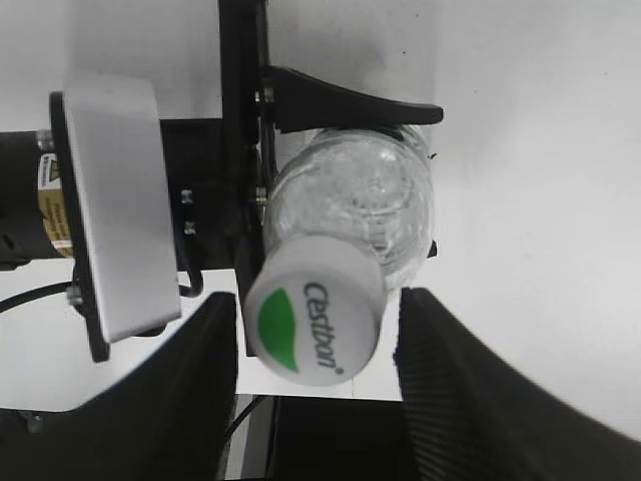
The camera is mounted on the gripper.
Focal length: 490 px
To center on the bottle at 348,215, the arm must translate right.
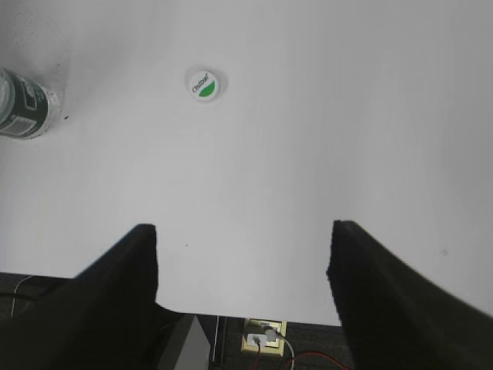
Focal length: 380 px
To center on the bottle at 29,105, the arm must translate left.
